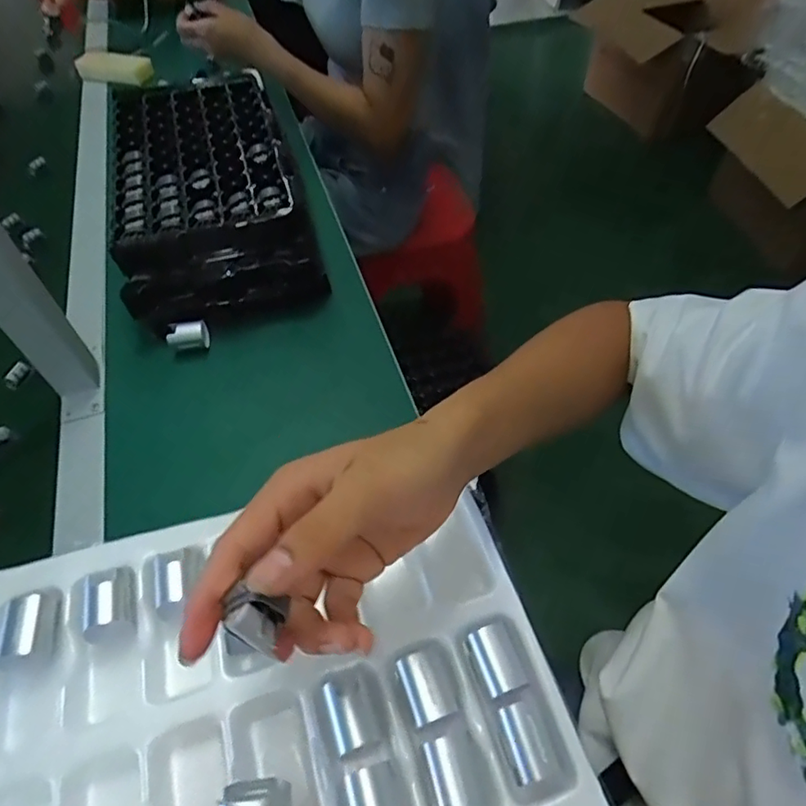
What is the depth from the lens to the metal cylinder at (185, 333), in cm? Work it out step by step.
Edges: (165, 337), (210, 337)
True span across the line of sight ≈ 4.8 cm
Apparent span = 210 − 165 = 45 px
Focal length ≈ 550 px
Depth = focal length × true span / apparent span = 550 × 4.8 / 45 = 58.7 cm
